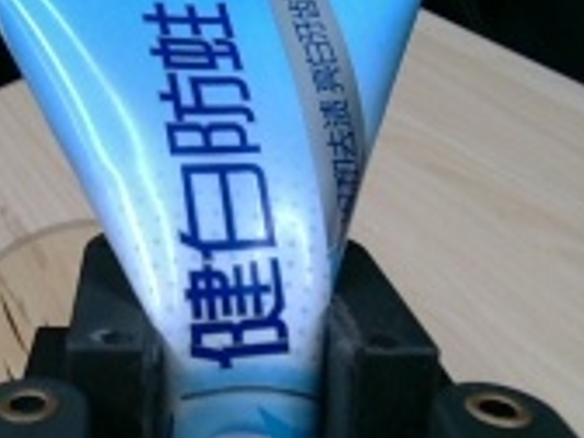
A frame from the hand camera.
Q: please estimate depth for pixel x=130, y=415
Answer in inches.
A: 2.9 inches
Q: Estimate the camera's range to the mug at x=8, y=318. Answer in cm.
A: 23.3 centimetres
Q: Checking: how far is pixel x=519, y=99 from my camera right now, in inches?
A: 18.0 inches
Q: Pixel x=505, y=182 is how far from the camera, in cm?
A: 40.7 centimetres
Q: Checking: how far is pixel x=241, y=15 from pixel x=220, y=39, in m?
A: 0.004 metres
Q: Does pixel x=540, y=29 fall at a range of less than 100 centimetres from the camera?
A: Nope
